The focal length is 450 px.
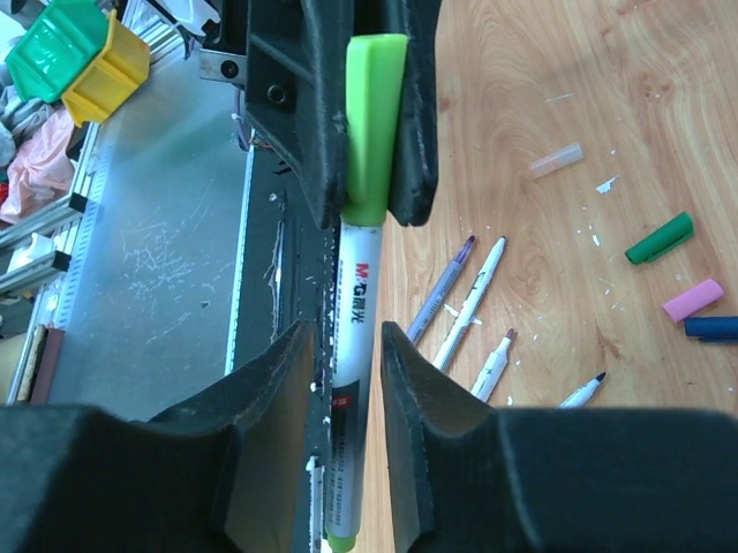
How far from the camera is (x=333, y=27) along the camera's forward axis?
96 mm

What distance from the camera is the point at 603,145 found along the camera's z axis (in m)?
0.33

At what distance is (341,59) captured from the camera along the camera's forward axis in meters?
0.10

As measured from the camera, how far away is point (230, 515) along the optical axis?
63 millimetres

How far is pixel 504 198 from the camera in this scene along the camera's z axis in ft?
1.17

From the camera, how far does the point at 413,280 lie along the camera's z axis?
0.37 m

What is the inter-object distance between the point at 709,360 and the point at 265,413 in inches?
10.92

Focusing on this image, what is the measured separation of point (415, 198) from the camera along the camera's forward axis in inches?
3.62

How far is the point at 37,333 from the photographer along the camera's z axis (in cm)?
59.2

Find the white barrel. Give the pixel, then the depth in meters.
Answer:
(359,289), 0.104 meters

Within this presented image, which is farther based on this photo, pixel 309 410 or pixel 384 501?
pixel 309 410

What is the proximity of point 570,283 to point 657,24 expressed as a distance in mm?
219

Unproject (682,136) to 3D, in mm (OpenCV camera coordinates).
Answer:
(216, -94, 304)

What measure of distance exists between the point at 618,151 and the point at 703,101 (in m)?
0.06

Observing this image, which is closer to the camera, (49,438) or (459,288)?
(49,438)

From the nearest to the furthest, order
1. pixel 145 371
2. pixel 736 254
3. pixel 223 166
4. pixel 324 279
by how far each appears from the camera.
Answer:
pixel 736 254 → pixel 324 279 → pixel 145 371 → pixel 223 166

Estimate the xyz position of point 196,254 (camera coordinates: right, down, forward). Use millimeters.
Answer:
(-203, -24, 538)
